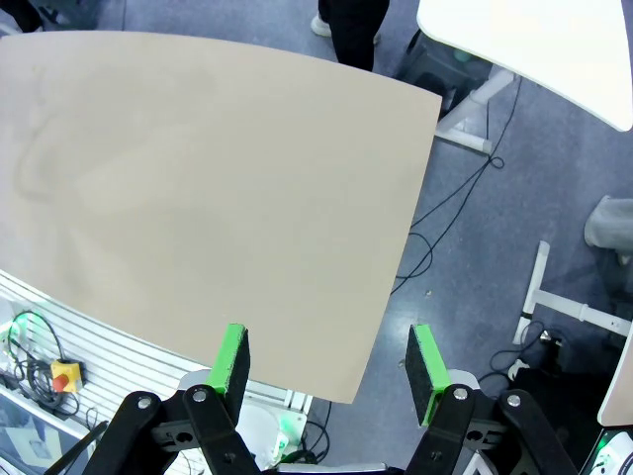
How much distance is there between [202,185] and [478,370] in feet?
4.949

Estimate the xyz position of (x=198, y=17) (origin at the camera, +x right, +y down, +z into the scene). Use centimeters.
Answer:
(-59.7, -113.0, 145.8)

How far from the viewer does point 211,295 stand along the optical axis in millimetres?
622

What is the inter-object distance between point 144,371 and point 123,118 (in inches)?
23.06

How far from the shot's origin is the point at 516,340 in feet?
4.944

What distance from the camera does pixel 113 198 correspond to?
0.615 m

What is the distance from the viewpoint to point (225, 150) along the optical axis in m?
0.609

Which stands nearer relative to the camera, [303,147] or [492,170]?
[303,147]

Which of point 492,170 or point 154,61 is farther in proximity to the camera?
point 492,170

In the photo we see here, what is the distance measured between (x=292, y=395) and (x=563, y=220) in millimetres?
1525

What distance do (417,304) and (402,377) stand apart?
351 millimetres

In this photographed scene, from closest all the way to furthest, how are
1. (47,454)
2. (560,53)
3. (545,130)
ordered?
(560,53)
(47,454)
(545,130)

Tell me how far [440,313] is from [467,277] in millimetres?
199

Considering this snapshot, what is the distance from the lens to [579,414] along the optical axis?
933 mm

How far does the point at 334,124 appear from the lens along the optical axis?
606 millimetres

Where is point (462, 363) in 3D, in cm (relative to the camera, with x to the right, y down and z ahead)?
(67.2, 55.3, 152.9)

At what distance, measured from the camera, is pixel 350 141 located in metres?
0.607

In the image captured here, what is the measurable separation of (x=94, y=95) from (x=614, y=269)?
7.605ft

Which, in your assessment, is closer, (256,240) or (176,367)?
(256,240)

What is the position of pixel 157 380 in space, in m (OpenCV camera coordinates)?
(-0.392, 0.329, 0.773)

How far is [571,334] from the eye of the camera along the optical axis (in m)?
1.508

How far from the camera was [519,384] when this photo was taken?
4.527 feet

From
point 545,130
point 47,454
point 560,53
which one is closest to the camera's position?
point 560,53
